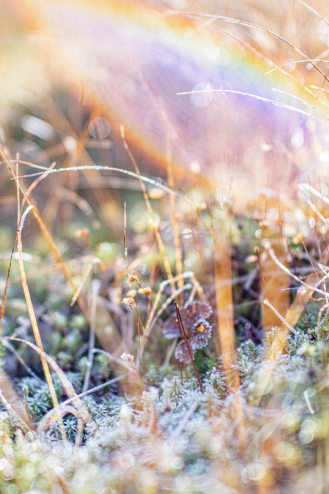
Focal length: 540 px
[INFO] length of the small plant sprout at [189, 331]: 1.2 inches
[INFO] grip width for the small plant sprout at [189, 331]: 0.7 inches
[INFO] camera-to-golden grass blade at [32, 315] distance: 6.6 inches
